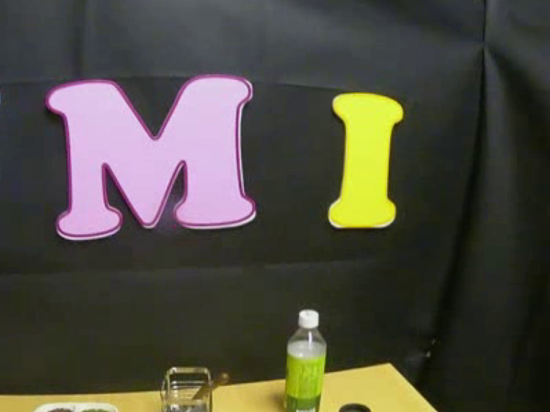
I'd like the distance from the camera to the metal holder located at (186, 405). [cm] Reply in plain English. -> The distance between the lens and the metal holder located at (186, 405) is 60 centimeters.
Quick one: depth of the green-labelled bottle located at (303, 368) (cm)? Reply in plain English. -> The picture puts the green-labelled bottle located at (303, 368) at a depth of 63 centimeters.
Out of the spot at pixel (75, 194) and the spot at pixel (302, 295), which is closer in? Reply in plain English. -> Of the two, the spot at pixel (75, 194) and the spot at pixel (302, 295), the one nearest the camera is the spot at pixel (75, 194).
